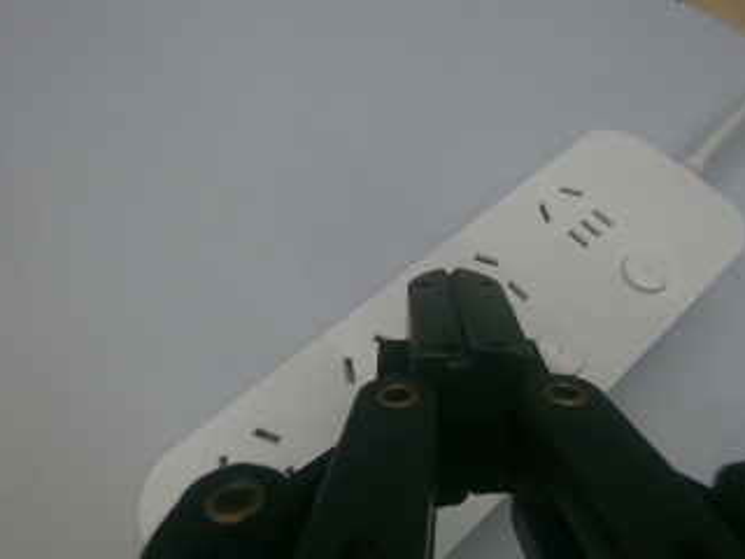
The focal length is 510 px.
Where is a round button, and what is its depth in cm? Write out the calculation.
Pixel: (643, 264)
Edges: (622, 272), (669, 272)
Apparent size = 669 - 622 = 47 px
Actual size ≈ 1.5 cm
Depth = focal length · actual size / apparent size = 510 · 1.5 / 47 = 16.3 cm
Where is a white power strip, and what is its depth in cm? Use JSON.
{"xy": [613, 236], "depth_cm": 16.7}
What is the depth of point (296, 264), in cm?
19.8
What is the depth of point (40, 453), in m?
0.164
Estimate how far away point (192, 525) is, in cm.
5.2
